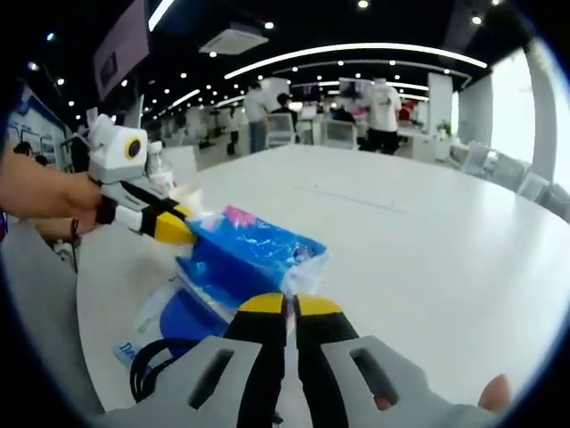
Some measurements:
Looking at this photo, what's the depth of the spot at x=211, y=133 (m)?
Answer: Around 4.66 m
Distance of the spot at x=384, y=119 from camera < 1 m? (Y/N)
Answer: N
Estimate the distance that separates the spot at x=211, y=133 and the flat blue packet at pixel x=183, y=324. Measure in m.
Answer: Around 5.45 m
Which has the lower depth value, the flat blue packet at pixel x=183, y=324 or the spot at x=405, y=94?
Answer: The flat blue packet at pixel x=183, y=324
